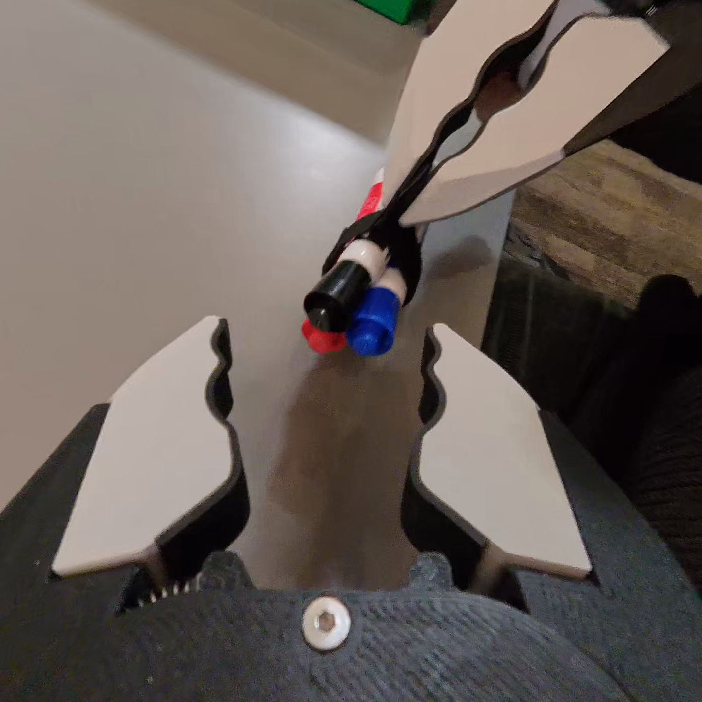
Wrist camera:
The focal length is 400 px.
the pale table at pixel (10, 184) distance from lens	19.5 centimetres.
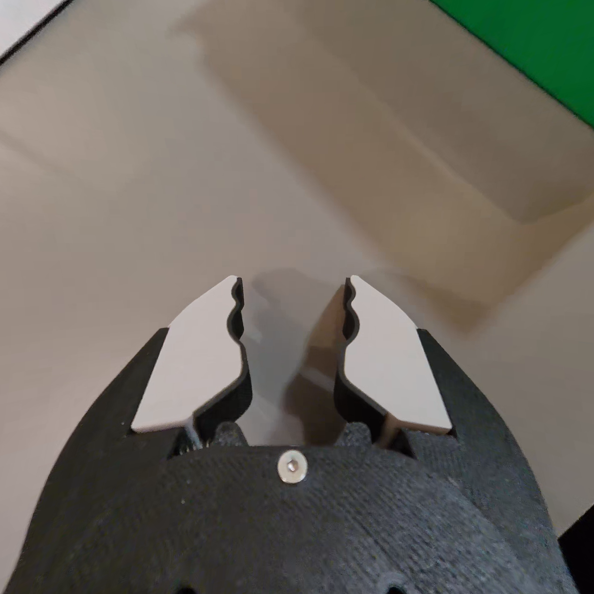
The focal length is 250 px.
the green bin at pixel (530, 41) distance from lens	13.7 centimetres.
